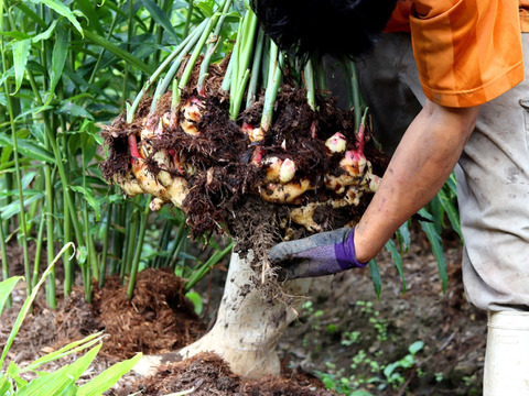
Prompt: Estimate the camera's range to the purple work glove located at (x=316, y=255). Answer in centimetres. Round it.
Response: Looks like 133 centimetres.

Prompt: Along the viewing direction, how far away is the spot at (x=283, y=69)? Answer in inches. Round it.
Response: I'd say 54 inches.

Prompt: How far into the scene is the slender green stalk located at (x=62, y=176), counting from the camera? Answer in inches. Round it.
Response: It's roughly 68 inches from the lens.

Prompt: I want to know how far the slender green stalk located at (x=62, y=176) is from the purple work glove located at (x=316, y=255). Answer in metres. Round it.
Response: Best guess: 0.60 metres.

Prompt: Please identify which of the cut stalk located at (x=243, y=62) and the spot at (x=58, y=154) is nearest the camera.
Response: The cut stalk located at (x=243, y=62) is closer.

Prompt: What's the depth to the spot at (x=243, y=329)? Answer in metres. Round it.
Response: Somewhere near 1.63 metres.

